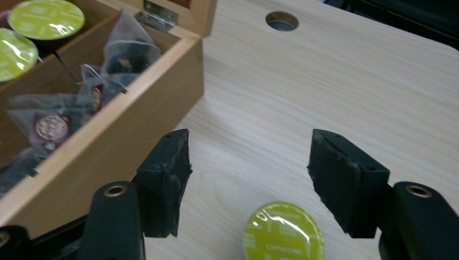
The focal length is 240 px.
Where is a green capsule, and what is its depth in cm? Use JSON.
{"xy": [282, 232], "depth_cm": 15.6}
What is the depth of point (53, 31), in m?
0.193
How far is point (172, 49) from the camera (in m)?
0.187
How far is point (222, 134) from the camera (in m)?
0.235
